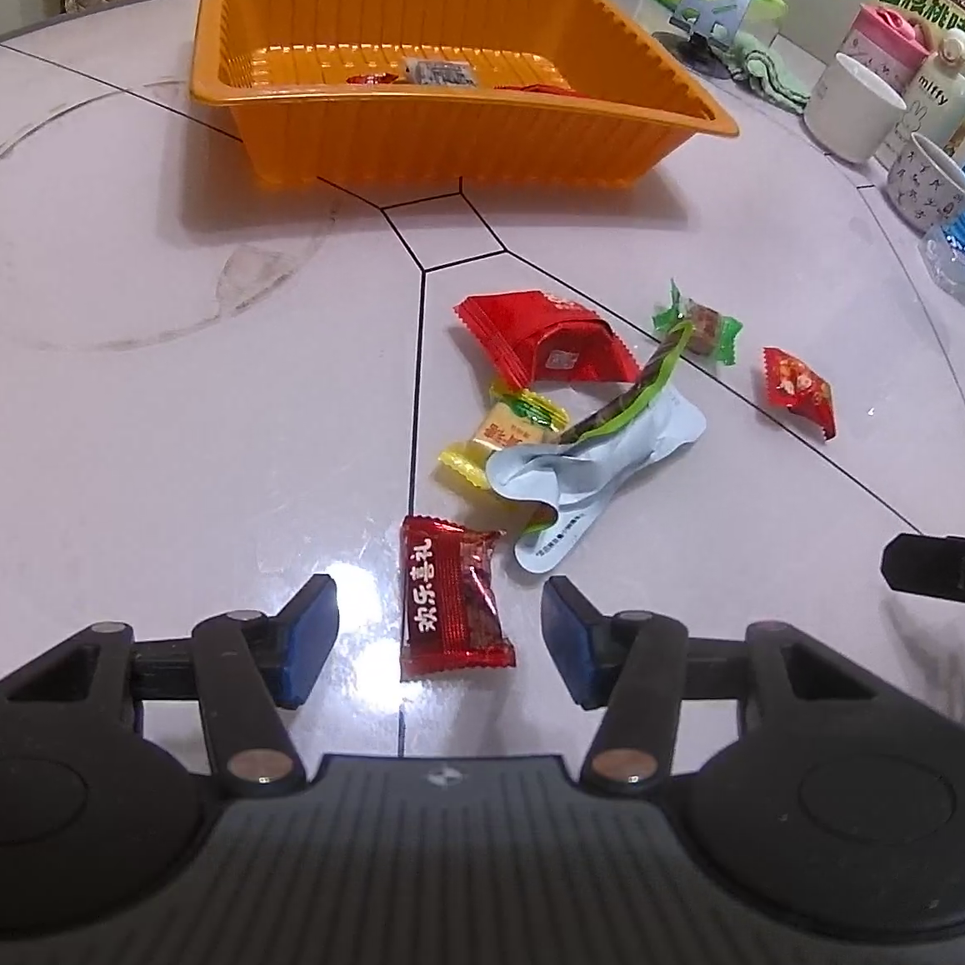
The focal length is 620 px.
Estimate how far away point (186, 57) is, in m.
0.334
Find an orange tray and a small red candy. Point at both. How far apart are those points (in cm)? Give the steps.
Orange tray: at (290, 27), depth ~ 34.2 cm
Small red candy: at (452, 625), depth ~ 18.3 cm
Difference in the image plane ~ 34.8 cm
Depth difference = 34.2 - 18.3 = 15.9 cm
Straight-line distance = sqrt(difference in the image plane**2 + depth difference**2) = sqrt(34.8**2 + 15.9**2) = 38.3 cm
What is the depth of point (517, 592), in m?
0.206
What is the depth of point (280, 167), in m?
0.267
